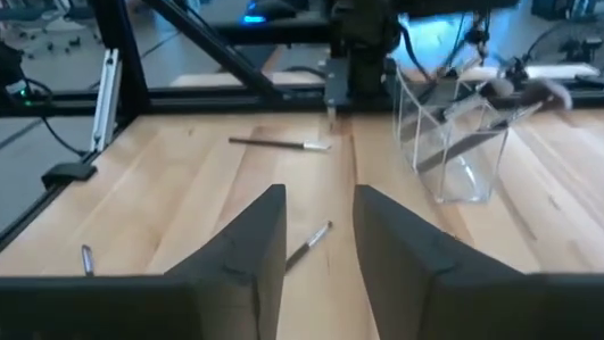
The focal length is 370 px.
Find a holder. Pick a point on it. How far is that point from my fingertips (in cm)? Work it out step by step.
Where the fingertips would meet: at (323, 200), depth ≈ 10.9 cm
Holder: at (456, 174), depth ≈ 39.5 cm
Forward = object depth - fingertip depth = 39.5 - 10.9 = 28.6 cm
Right of the fingertips ≈ 17.1 cm
Down from the fingertips ≈ 2.2 cm
Straight-line distance = √(forward² + right² + down²) = √(28.6² + 17.1² + 2.2²) = 33.4 cm
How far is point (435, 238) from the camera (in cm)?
7.2
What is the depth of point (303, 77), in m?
0.67
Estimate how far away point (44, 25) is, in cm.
392.5
